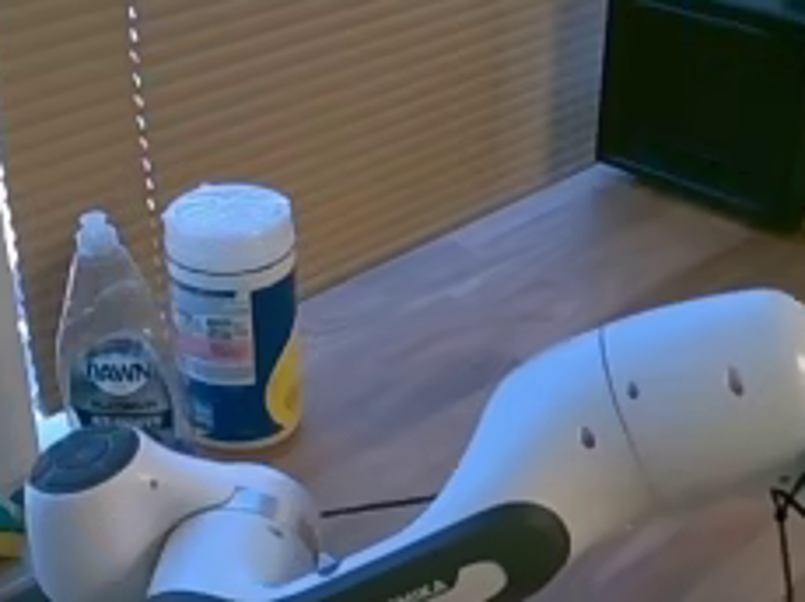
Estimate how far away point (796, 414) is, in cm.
71.7
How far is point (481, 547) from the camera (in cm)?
73.5
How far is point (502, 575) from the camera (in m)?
0.744
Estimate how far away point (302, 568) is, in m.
0.836
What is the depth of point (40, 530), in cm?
84.1
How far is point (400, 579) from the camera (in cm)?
74.2
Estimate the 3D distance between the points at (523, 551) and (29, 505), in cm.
30.1
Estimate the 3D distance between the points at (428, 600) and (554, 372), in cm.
14.0
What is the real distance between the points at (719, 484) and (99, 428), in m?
0.367
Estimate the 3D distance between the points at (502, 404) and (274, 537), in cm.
16.0
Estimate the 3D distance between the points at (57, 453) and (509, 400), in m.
0.275
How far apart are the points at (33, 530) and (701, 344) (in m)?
0.405
